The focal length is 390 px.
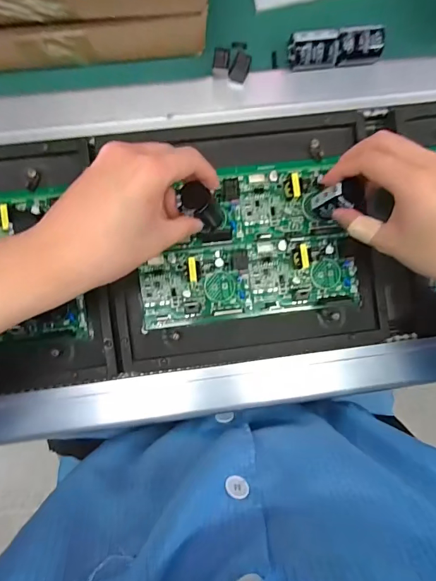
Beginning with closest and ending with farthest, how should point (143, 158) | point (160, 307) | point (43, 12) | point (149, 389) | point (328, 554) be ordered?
1. point (328, 554)
2. point (143, 158)
3. point (43, 12)
4. point (160, 307)
5. point (149, 389)

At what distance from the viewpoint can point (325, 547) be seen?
22.1 centimetres

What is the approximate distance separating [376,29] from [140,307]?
0.35 m

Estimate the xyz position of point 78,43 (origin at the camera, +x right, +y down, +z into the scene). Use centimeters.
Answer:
(-11.9, -21.0, 35.4)

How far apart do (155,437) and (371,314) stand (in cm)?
25.2

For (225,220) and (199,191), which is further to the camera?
(225,220)

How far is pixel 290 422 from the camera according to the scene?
1.233ft

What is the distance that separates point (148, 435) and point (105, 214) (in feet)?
0.77

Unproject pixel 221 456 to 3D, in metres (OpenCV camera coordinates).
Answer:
(0.003, 0.149, 0.337)

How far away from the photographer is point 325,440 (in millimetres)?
340

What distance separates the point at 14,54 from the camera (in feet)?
1.17

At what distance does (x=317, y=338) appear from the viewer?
397 mm

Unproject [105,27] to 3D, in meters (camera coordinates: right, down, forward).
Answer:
(-0.092, -0.214, 0.339)

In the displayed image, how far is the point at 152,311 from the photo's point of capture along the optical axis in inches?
15.27

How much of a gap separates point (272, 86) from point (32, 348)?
0.35 m

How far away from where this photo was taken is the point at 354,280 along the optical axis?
0.40 meters

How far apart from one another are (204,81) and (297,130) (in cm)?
10.6

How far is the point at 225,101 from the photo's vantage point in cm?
40.9

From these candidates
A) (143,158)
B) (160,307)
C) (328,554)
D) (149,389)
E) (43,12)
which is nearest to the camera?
(328,554)

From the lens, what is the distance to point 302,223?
402mm

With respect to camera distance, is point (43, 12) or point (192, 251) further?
point (192, 251)

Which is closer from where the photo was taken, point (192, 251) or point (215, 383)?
point (192, 251)

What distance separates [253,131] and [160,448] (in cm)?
32.9
